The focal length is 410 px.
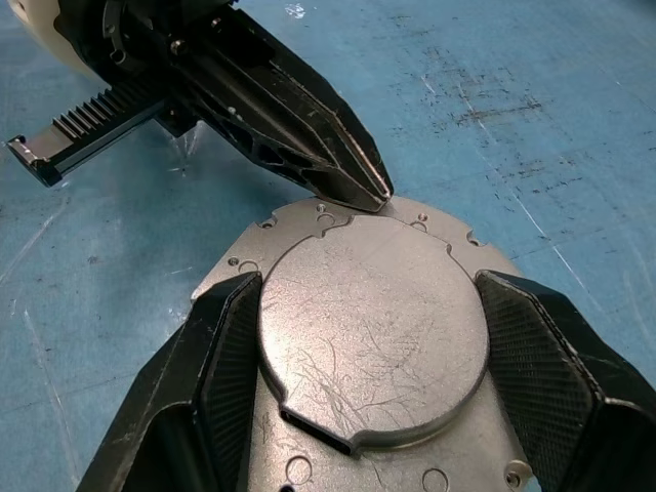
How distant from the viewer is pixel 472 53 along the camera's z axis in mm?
258

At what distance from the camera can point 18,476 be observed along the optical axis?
11.2 centimetres

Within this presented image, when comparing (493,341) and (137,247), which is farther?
(137,247)

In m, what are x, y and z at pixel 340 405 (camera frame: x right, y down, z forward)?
(0.003, 0.031, 0.081)

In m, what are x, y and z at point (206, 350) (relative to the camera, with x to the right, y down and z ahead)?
(-0.020, 0.017, 0.068)

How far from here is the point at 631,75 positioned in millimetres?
259

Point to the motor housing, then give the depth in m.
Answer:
[369,339], 0.090 m

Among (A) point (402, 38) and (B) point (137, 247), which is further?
(A) point (402, 38)

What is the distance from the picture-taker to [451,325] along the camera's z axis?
9.4 centimetres

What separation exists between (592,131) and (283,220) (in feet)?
0.641

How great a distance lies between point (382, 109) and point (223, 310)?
17.0 cm

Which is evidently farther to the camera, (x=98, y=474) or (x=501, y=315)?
(x=501, y=315)

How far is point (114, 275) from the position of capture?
149 millimetres

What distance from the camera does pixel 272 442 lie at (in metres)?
0.080

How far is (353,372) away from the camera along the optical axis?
8.5cm

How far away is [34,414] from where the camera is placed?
0.121 metres

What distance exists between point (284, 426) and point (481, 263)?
0.067 meters
